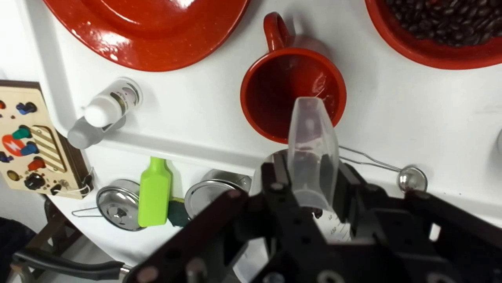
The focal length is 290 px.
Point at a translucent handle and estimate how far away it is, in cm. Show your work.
Location: (309, 129)
Opposite edges: (287, 151), (338, 154)
Size in pixels = √((338 - 287)² + (154 - 151)²) = 51 px
Actual size ≈ 2.6 cm
Depth = focal length · actual size / size in pixels = 290 · 2.6 / 51 = 14.8 cm
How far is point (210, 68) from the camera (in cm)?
34.0
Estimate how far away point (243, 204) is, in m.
0.114
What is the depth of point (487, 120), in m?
0.311
